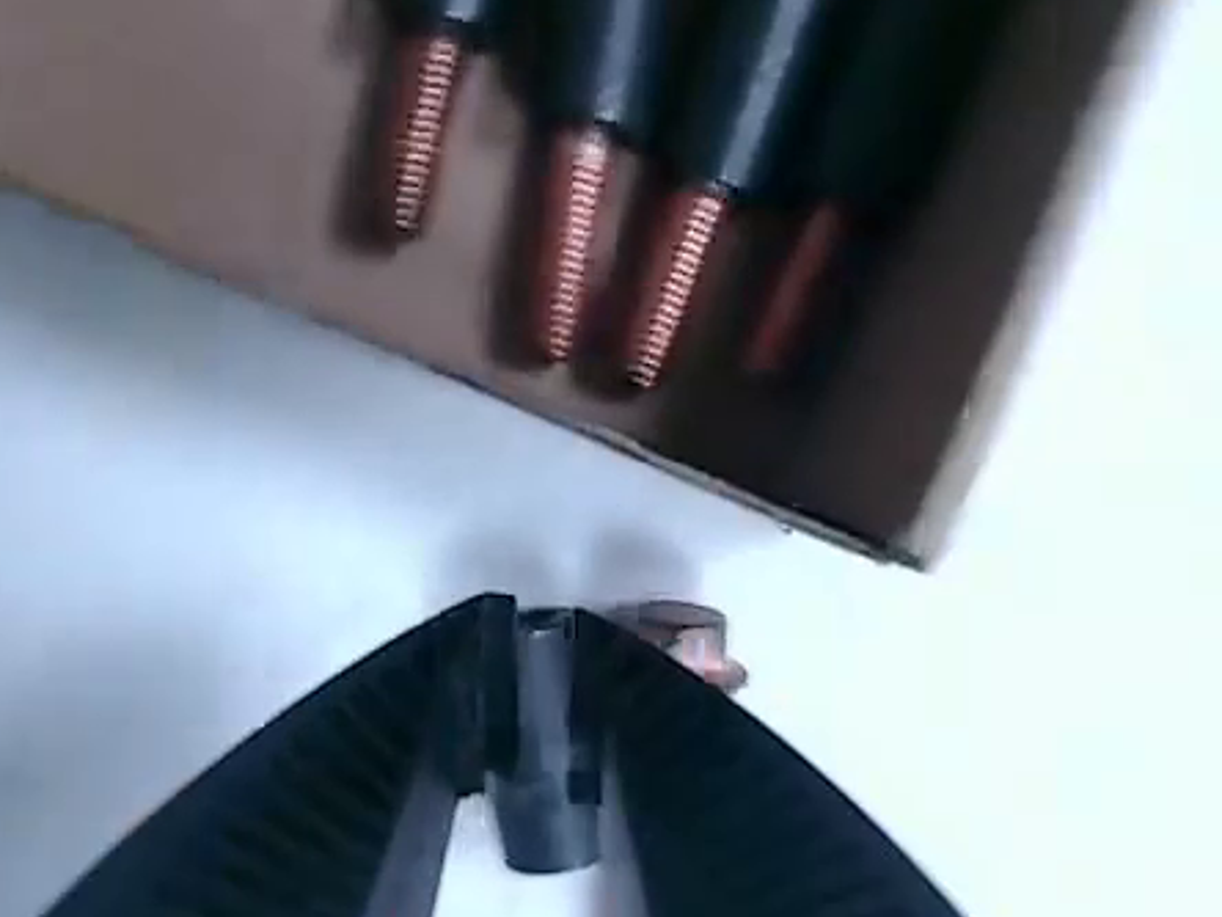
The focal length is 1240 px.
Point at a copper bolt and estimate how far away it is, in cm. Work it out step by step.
Location: (427, 75)
Opposite edges: (399, 238), (435, 37)
Span in the image = √((435 − 399)² + (238 − 37)²) = 204 px
Actual span ≈ 2.7 cm
Distance from the camera = focal length × actual span ÷ span in the image = 1240 × 2.7 ÷ 204 = 16.4 cm
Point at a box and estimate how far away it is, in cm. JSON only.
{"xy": [92, 6], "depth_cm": 17.6}
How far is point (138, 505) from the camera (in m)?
0.18
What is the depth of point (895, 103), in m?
0.17
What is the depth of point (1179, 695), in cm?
18.6
